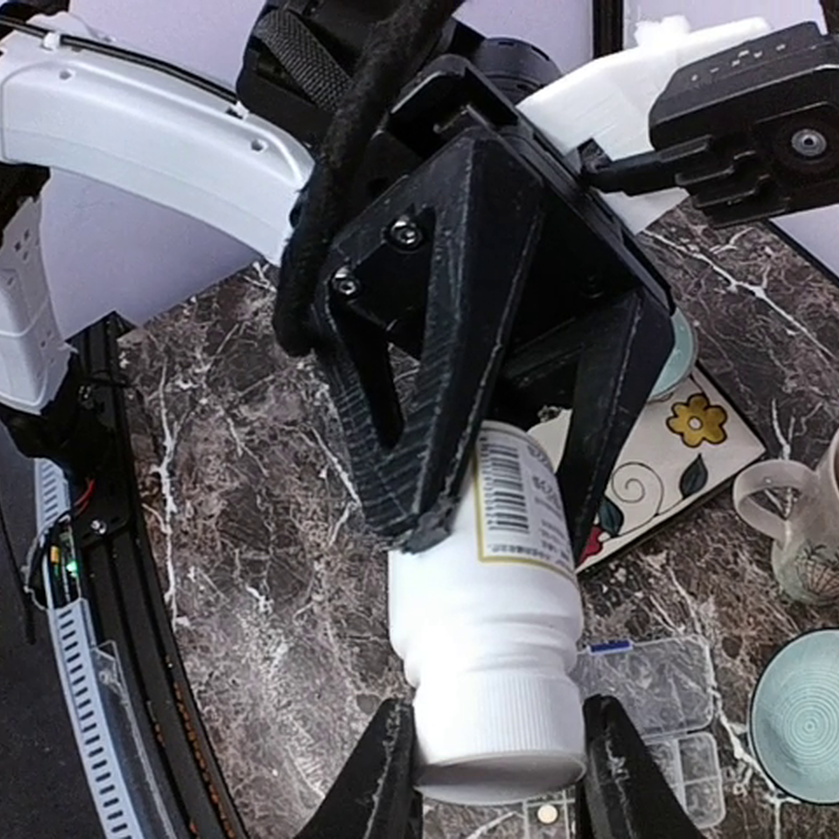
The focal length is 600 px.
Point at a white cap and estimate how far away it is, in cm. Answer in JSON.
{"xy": [502, 734], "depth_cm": 7.7}
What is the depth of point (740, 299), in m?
0.55
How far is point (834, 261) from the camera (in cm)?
56.7
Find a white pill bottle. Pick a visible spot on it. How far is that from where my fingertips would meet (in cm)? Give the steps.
Where the fingertips would meet: at (497, 724), depth ≈ 9.4 cm
White pill bottle: at (486, 603), depth ≈ 9.1 cm
Forward = object depth - fingertip depth = 9.1 - 9.4 = -0.3 cm
Right of the fingertips ≈ -0.2 cm
Down from the fingertips ≈ -2.3 cm
Distance = √(forward² + right² + down²) = √((-0.3)² + (-0.2)² + (-2.3)²) = 2.3 cm
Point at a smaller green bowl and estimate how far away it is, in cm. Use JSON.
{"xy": [829, 715], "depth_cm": 32.1}
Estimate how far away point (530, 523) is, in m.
0.10
